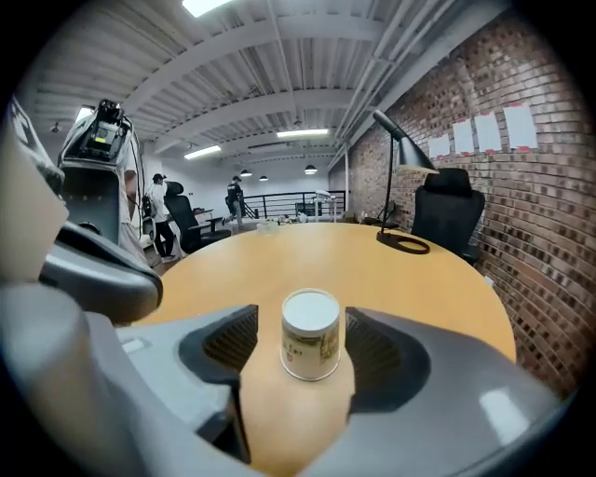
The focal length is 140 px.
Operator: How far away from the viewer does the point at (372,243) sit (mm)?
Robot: Estimated at 503 mm.
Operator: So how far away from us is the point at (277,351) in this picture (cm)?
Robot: About 15.6 cm.
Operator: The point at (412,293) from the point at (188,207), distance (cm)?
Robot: I get 208.0 cm.
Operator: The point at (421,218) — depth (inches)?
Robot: Around 33.6 in.
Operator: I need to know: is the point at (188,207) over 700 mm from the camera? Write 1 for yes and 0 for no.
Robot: 1
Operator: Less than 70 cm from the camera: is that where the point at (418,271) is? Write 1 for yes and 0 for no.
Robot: 1
